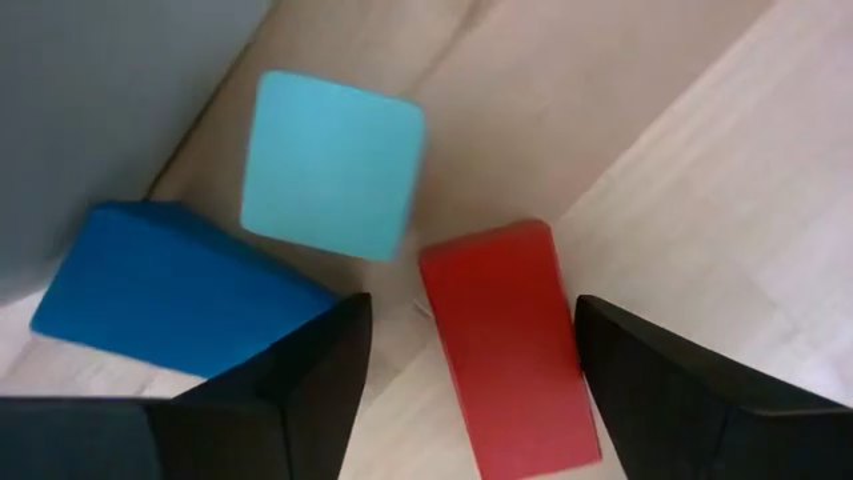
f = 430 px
Question: From the viewpoint of someone looking out from the camera, is the dark blue block located at x=167, y=290 on their right or left?
Answer: left

Question: Suppose the frame gets spun around a half turn. Would the red block located at x=507, y=344 then be to the left or right of the light cyan cube located at x=333, y=162?
Answer: left

Question: Suppose the robot picks up the dark blue block located at x=167, y=290, then the red block located at x=507, y=344. Which way does its hand move between the picks, left or right?
Answer: right

